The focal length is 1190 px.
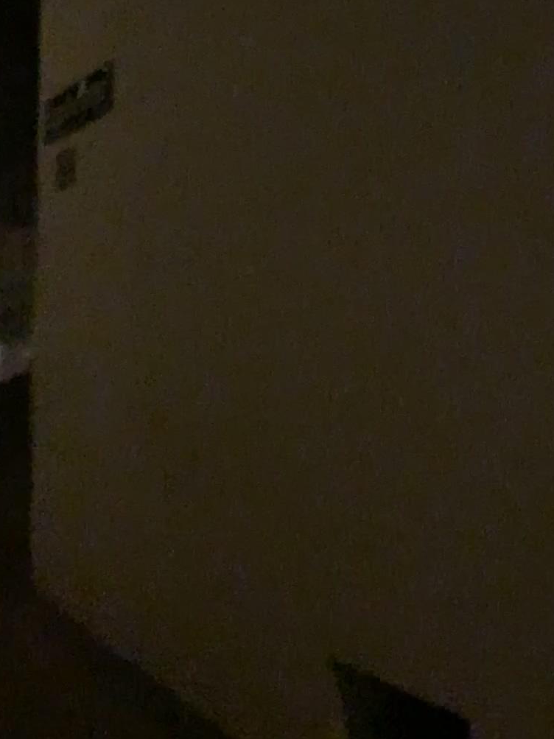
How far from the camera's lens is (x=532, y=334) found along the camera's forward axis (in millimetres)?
2599

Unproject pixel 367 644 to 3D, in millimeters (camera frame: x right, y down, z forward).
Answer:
(241, 737, 3227)

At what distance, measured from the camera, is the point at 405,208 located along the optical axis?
9.99ft

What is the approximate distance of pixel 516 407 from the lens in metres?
2.65

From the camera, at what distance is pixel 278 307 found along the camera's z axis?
12.0ft

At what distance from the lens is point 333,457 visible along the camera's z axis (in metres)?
3.36

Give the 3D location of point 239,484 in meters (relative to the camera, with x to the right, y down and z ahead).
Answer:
(-0.12, 0.37, 3.87)

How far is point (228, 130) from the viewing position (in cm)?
399

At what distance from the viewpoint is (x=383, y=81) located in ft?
10.3

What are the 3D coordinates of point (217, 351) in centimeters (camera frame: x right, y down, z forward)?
(-20, -6, 402)

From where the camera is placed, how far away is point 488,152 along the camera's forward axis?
2.74 metres

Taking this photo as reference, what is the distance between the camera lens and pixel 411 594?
3026 millimetres
